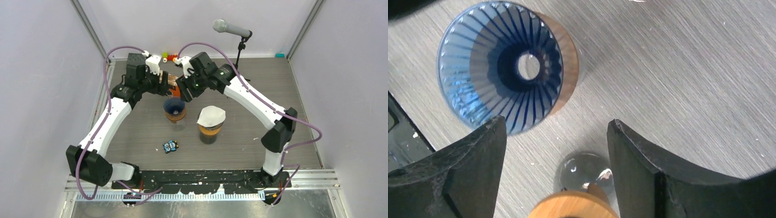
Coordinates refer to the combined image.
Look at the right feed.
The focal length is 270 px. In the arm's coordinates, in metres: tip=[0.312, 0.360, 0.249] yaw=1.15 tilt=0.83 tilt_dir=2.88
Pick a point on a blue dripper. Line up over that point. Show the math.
Blue dripper: at (487, 61)
Going straight down, the gripper lands at: (587, 93)
Gap right in the picture ≈ -0.073 m
Gap up in the picture ≈ 0.038 m
Picture right, in the arm's axes = (cos(yaw), sin(yaw)) = (cos(1.15), sin(1.15)) = (0.408, 0.913)
Picture up, in the arm's axes = (-sin(yaw), cos(yaw)) = (-0.913, 0.408)
Move = gap right · picture right + gap up · picture up = -0.073 · (0.408, 0.913) + 0.038 · (-0.913, 0.408) = (-0.064, -0.051) m
Goal = tip + move = (0.312, 0.360) + (-0.064, -0.051) = (0.248, 0.309) m
Distance to move = √((-0.064)² + (-0.051)²) = 0.082 m
Lined up already (within 0.02 m)? 0.082 ≥ 0.02, so no
